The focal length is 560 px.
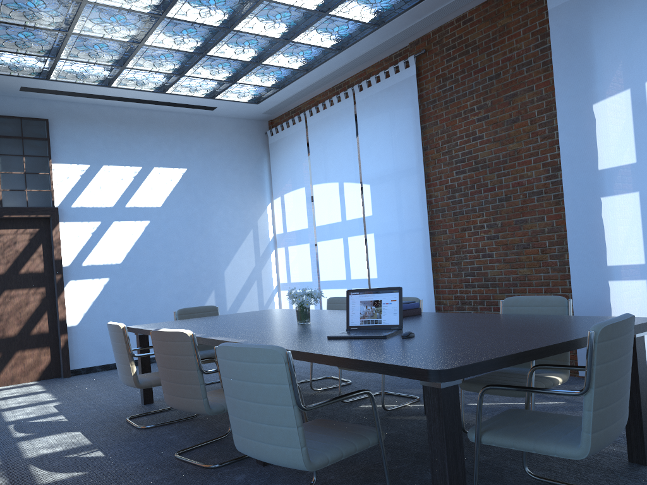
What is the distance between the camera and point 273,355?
2.42 meters

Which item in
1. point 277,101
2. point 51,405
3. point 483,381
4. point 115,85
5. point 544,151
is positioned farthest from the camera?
point 277,101

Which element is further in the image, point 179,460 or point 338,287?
point 338,287

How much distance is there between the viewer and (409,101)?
7.01m

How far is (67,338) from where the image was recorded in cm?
798

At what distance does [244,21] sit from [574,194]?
389 centimetres

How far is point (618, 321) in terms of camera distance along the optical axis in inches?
93.8

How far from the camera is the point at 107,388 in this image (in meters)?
6.84

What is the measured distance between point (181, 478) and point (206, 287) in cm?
594

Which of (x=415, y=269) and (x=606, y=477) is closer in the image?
(x=606, y=477)

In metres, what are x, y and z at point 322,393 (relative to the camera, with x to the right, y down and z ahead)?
(-0.01, 1.29, 5.63)

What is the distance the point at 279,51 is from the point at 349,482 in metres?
5.51

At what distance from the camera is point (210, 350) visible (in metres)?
6.51

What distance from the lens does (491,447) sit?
363cm

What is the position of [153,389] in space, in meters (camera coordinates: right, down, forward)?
(-1.99, 1.46, 6.56)

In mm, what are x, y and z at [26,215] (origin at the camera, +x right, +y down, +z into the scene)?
(-4113, -682, 7763)

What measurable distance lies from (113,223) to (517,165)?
19.3ft

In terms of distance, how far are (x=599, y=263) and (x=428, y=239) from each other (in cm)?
218

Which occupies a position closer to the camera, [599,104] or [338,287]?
[599,104]

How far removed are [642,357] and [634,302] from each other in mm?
1951

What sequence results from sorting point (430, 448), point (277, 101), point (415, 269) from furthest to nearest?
point (277, 101) > point (415, 269) > point (430, 448)

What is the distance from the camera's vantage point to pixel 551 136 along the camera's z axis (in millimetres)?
5517

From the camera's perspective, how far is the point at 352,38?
680 centimetres
